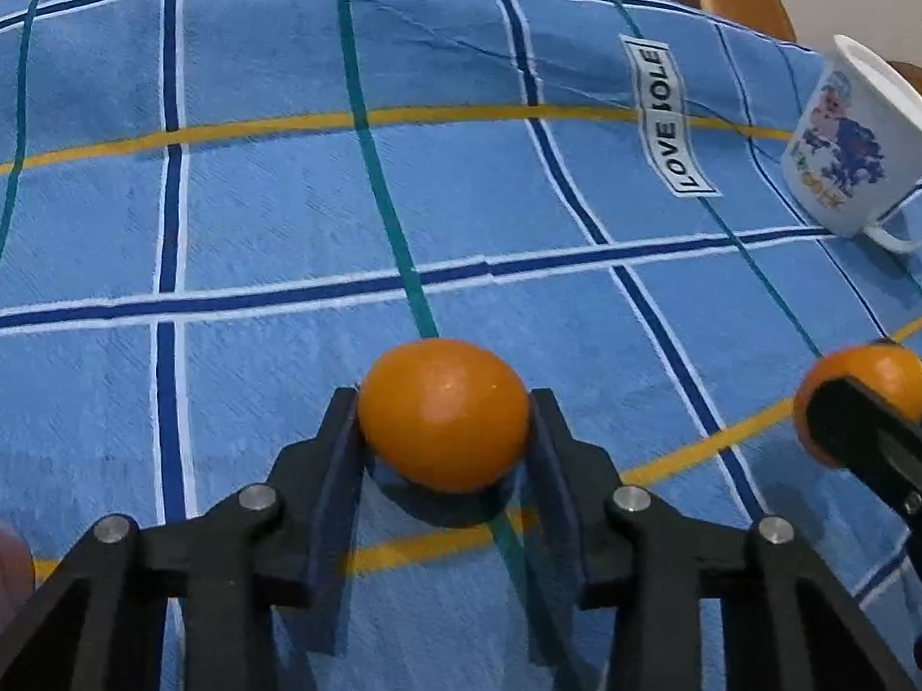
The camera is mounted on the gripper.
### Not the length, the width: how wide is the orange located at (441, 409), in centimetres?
Roughly 3.9 cm.

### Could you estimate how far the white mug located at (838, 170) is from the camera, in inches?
Roughly 8.3 in.

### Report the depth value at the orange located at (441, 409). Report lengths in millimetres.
Roughly 101 mm.

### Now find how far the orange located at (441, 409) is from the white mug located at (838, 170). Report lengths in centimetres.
Roughly 26.3 cm.

